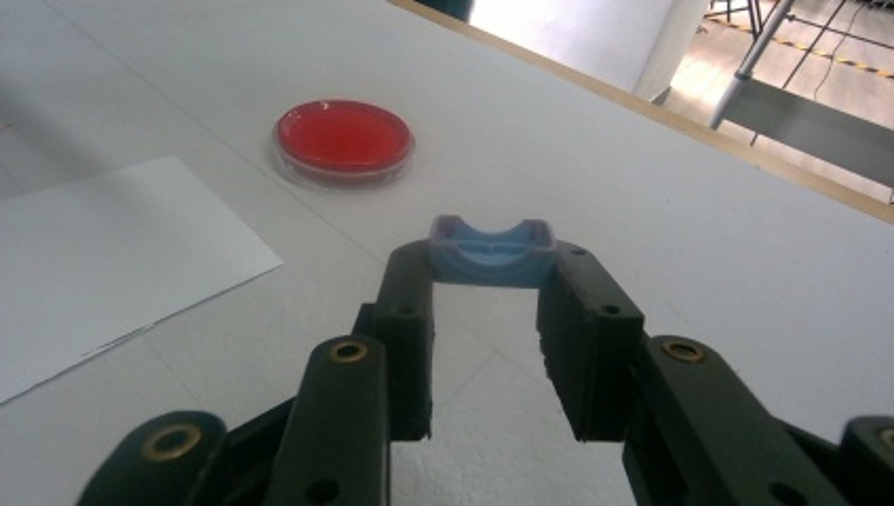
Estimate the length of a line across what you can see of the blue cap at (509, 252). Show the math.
True size ≈ 2.3 cm
Endpoints: (428, 249), (554, 255)
Apparent size = √((554 - 428)² + (255 - 249)²) = 126 px
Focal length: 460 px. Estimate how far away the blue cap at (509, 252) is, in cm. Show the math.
Depth = focal length × true size / apparent size = 460 × 2.3 / 126 = 8.4 cm
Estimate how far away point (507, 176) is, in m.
0.283
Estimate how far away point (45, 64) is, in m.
0.288
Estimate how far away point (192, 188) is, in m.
0.226
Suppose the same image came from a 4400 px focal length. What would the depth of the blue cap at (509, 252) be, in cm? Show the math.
Depth = focal length × true size / apparent size = 4400 × 2.3 / 126 = 80.3 cm
